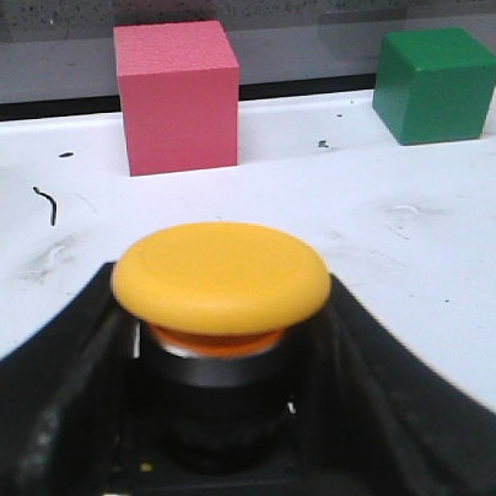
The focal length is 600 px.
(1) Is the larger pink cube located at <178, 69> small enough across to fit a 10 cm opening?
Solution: Yes.
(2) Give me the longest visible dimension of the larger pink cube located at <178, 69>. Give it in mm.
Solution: 81 mm.
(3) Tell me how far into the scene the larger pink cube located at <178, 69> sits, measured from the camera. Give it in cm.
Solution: 28.9 cm.
